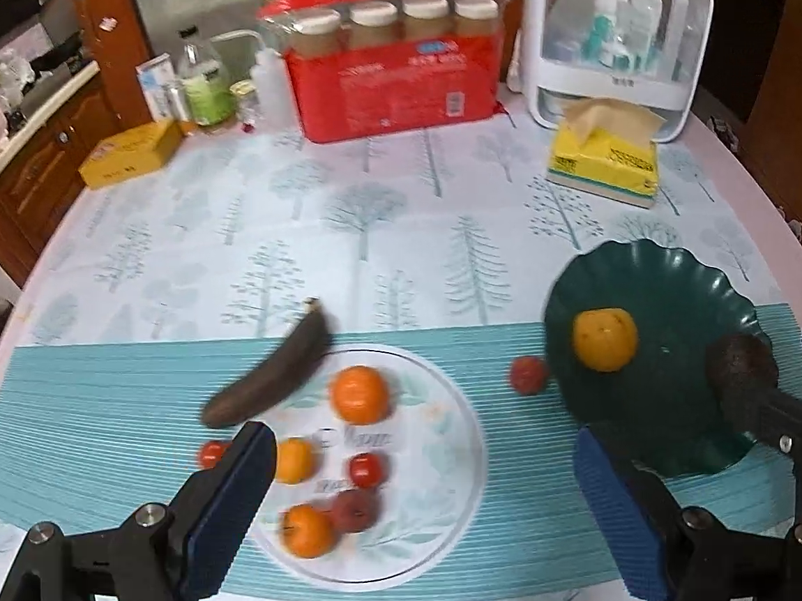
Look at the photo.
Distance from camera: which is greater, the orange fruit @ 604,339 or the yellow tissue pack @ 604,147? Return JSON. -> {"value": "yellow tissue pack"}
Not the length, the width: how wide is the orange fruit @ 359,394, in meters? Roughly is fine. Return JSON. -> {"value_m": 0.04}
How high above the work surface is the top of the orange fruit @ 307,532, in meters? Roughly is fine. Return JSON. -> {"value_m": 0.03}
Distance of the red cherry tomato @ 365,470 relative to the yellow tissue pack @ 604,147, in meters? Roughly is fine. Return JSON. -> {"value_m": 0.42}
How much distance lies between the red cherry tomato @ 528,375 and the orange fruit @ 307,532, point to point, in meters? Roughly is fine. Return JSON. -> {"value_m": 0.20}
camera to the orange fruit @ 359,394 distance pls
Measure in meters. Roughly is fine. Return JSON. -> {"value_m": 0.31}
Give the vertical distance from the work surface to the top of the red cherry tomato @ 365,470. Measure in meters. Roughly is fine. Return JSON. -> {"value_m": 0.02}
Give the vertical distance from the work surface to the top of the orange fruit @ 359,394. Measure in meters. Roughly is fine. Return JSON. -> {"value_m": 0.03}
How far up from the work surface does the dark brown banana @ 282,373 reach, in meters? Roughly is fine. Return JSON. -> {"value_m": 0.03}
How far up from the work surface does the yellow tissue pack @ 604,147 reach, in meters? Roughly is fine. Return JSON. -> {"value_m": 0.10}
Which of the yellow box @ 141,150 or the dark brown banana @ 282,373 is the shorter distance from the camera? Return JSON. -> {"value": "dark brown banana"}
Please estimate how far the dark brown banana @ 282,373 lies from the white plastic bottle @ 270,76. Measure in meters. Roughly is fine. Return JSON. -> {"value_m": 0.47}
